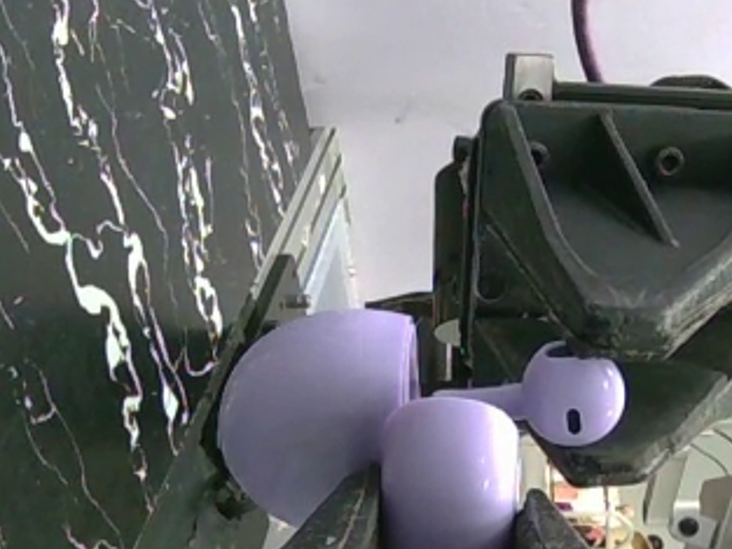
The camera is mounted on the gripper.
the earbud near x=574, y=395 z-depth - 13.2 centimetres
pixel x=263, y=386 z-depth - 14.2 centimetres
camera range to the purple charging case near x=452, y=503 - 12.4 centimetres
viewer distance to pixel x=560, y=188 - 18.3 centimetres
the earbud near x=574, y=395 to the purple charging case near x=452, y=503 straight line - 2.5 centimetres
